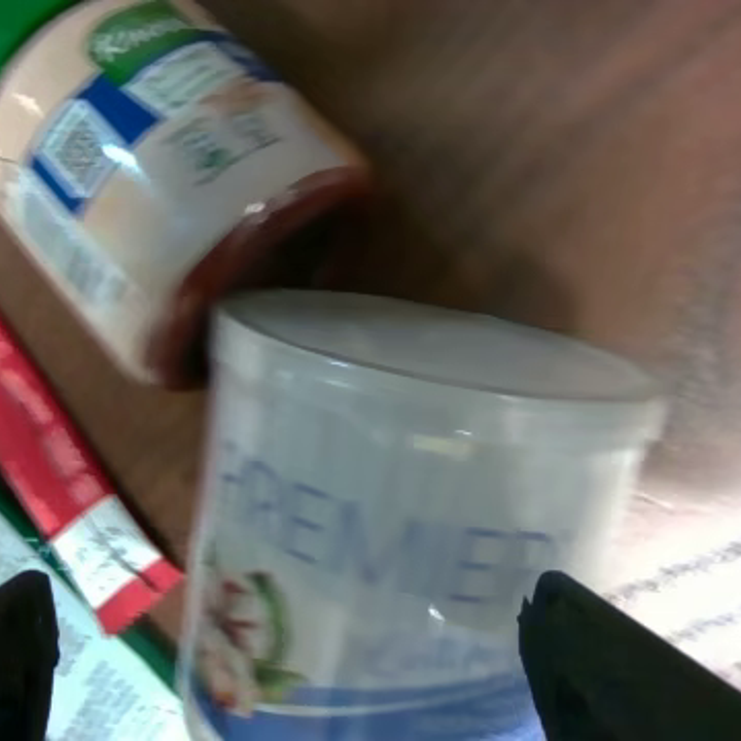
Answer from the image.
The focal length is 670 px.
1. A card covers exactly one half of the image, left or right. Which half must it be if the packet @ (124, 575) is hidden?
left
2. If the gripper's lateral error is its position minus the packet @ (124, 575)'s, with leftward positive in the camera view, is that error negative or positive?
negative
